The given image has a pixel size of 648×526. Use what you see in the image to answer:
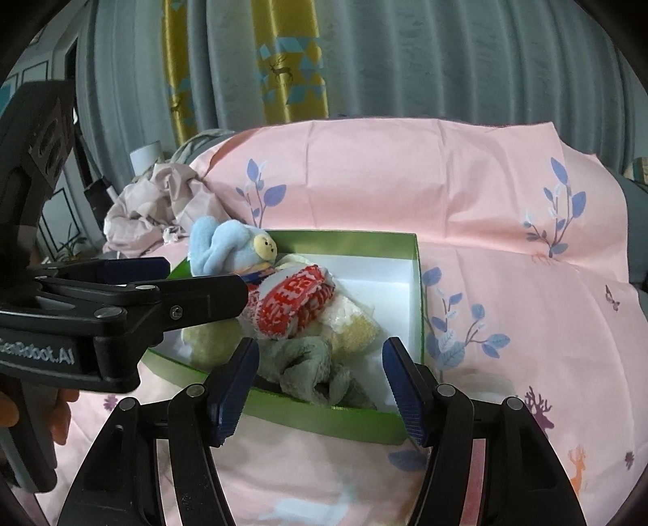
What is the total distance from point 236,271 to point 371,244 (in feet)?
0.485

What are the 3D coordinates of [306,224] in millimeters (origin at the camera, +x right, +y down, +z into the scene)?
(-28, -101, 473)

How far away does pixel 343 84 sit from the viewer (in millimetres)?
652

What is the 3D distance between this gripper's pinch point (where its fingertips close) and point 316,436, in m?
0.096

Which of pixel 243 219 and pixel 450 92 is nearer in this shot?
pixel 243 219

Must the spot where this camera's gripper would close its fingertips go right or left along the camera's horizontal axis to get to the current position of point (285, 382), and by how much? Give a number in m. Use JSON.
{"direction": "left", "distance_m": 0.021}

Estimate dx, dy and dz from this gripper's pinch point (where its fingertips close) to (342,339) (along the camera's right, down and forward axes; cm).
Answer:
(1.4, 0.9, 4.8)

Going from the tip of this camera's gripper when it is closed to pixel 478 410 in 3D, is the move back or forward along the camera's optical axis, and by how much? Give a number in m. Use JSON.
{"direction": "back", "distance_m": 0.065}

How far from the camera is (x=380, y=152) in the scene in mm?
375

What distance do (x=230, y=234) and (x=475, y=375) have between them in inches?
10.60

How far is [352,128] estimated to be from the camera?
392 mm

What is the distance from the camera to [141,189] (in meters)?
0.406

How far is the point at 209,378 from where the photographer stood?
0.079 m

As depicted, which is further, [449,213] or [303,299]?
[449,213]

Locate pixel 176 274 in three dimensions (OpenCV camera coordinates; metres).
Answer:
(-0.170, -0.004, 0.258)

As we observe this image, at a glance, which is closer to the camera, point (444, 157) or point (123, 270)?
point (123, 270)

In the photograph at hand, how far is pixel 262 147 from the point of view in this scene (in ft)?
1.453

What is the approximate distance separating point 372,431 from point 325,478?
2.21 inches

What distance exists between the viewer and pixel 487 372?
18.0 centimetres

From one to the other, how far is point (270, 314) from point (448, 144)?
0.394 m

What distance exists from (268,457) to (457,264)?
1.048 feet

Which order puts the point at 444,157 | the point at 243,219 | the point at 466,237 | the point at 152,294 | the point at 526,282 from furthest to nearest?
the point at 243,219
the point at 466,237
the point at 444,157
the point at 526,282
the point at 152,294

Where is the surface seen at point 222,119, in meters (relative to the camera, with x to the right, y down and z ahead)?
(-0.367, -0.584, 0.741)

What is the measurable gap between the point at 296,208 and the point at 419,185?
0.743ft

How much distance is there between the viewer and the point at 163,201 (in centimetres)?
43.4

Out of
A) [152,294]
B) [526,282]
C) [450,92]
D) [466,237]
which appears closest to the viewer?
[152,294]

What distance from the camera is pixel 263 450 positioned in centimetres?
15.9
